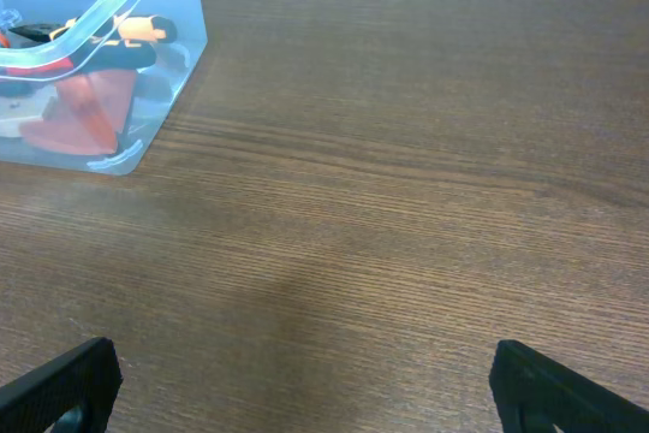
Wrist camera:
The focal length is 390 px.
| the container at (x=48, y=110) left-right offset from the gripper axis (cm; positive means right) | -17.3 |
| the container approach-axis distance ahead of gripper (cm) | 19.7 |
